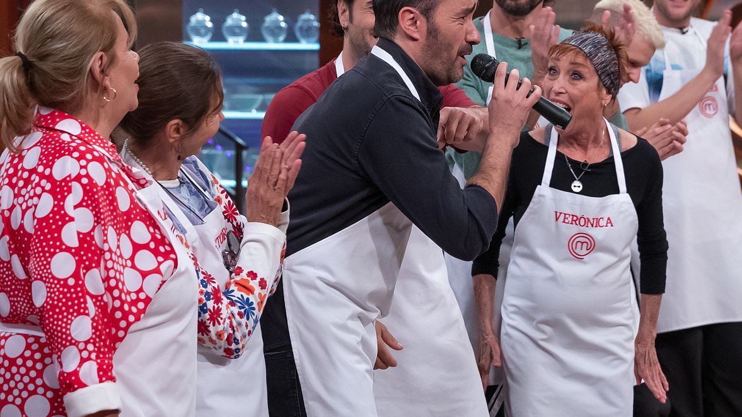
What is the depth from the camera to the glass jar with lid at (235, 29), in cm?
1110.9
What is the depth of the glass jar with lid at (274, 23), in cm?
1107.0
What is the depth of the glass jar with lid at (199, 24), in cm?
1105.5
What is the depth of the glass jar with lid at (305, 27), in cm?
1095.3
